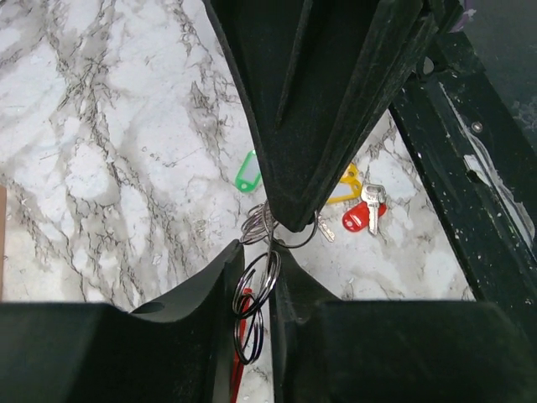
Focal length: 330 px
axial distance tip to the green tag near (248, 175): 15.7 centimeters.
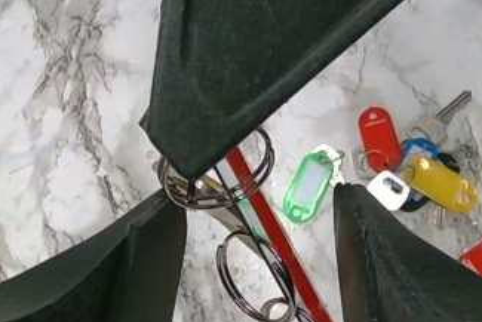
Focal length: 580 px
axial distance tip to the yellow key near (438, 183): 12.1 centimeters.
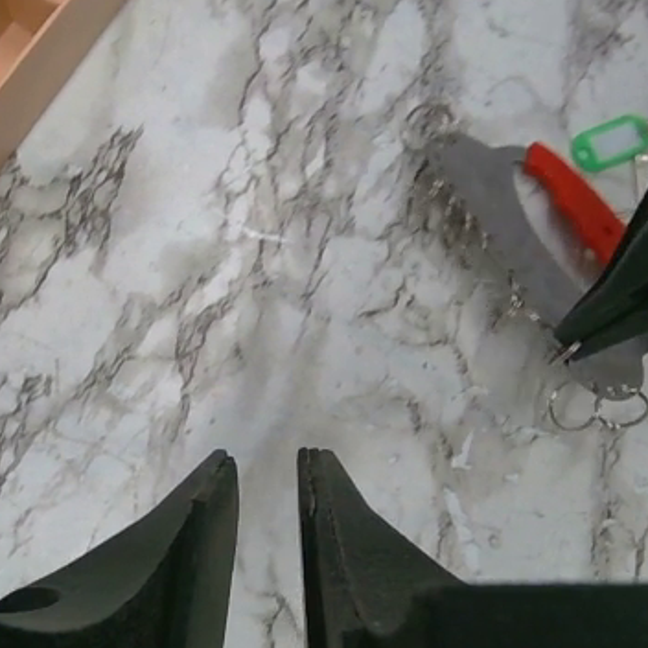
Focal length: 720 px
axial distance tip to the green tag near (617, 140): 25.5 centimeters.
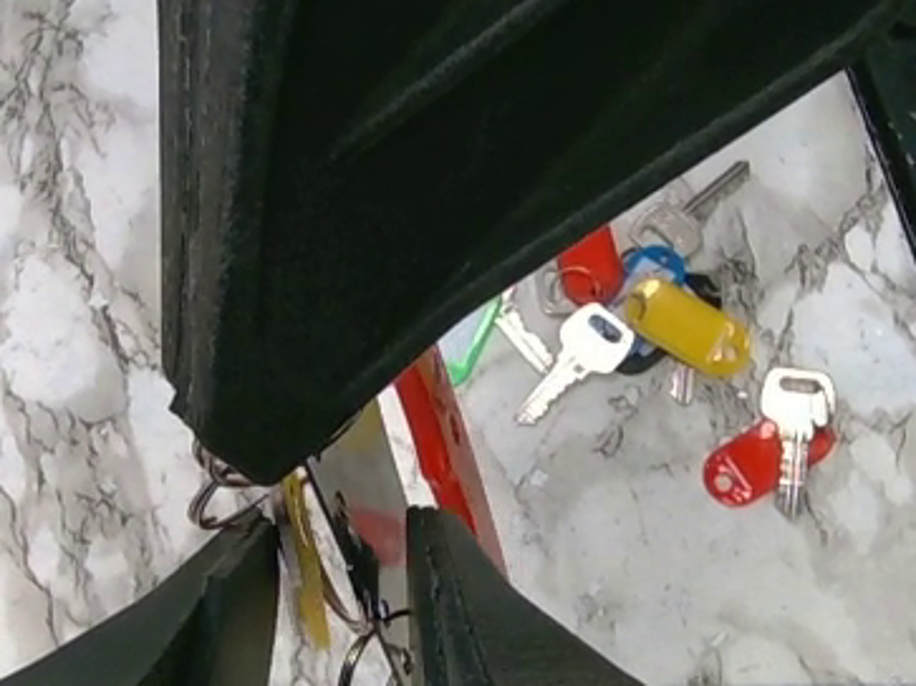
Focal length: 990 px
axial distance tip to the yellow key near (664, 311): 17.2 centimeters.
